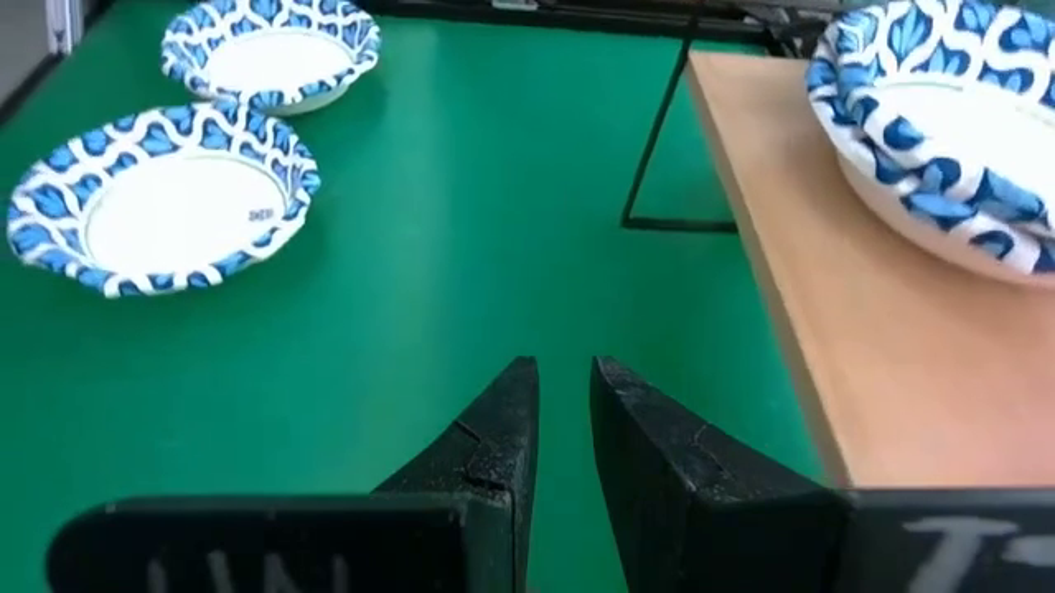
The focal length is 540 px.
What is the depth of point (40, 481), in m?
0.29
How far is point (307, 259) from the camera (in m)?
0.40
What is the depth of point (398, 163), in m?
0.47
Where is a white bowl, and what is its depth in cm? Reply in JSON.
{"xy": [276, 55], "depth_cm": 57.8}
